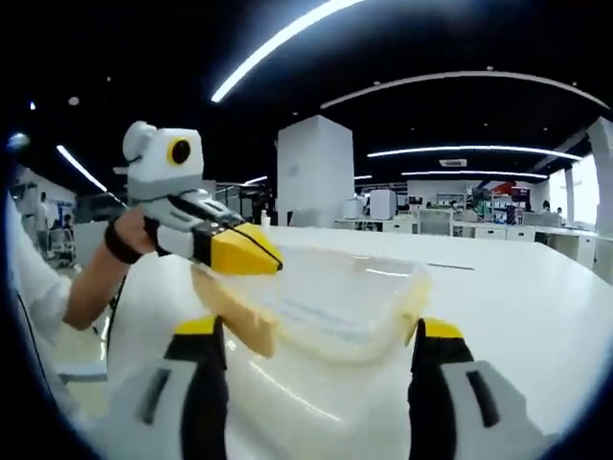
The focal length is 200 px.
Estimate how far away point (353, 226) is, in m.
3.006
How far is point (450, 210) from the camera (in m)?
1.856
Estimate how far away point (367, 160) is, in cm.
522.9
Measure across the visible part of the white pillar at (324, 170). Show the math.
Physical size ~ 140.6 cm
Opposite edges: (277, 171), (354, 170)
Apparent size = sqrt((354 - 277)**2 + (171 - 170)**2) = 77 px
